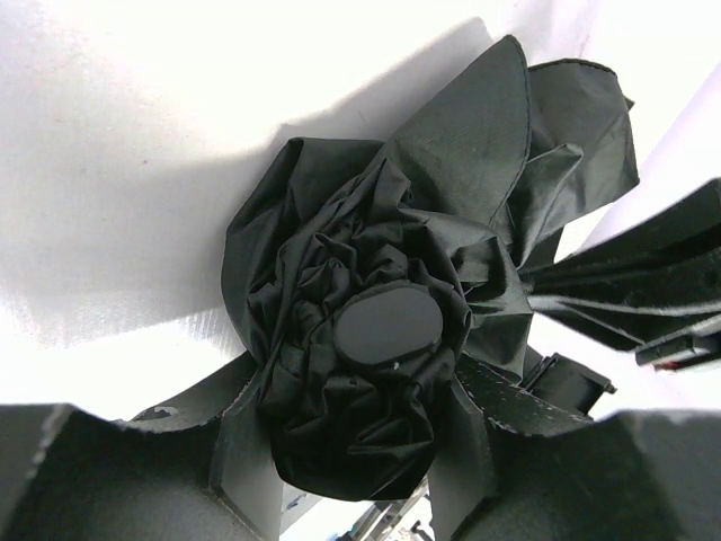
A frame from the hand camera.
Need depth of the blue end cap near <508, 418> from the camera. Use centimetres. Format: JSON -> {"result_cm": null}
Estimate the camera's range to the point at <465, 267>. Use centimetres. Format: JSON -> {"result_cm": 13}
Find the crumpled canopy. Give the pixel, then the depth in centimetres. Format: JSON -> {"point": [338, 259], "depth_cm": 10}
